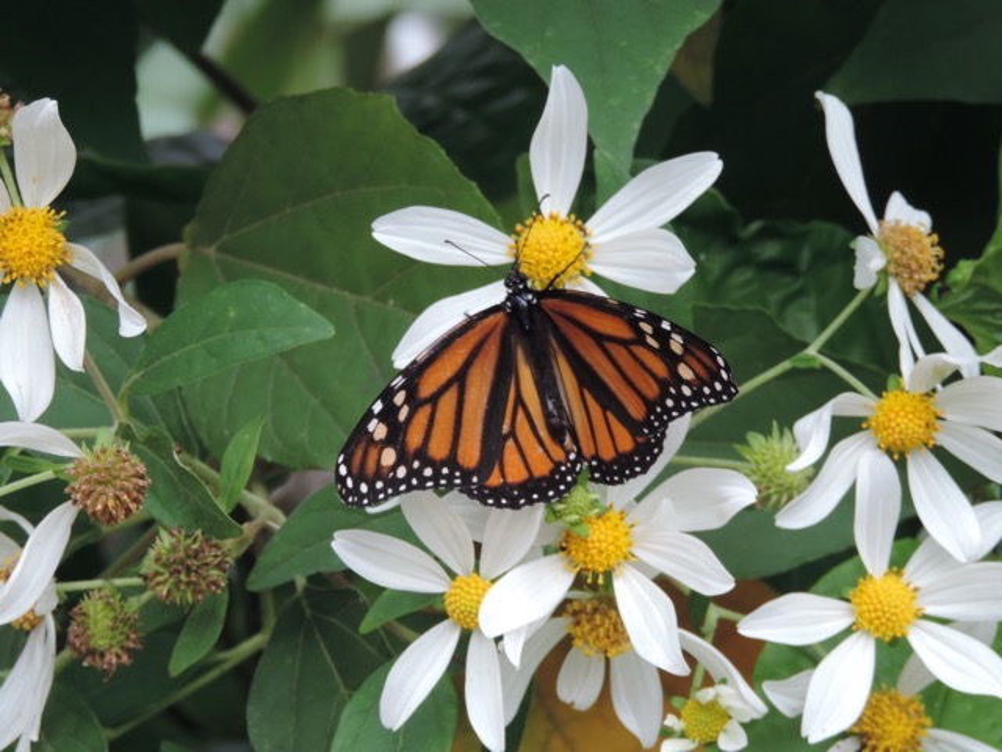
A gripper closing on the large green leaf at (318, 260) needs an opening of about 8.9 centimeters.
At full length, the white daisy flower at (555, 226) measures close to 7.4 centimeters.
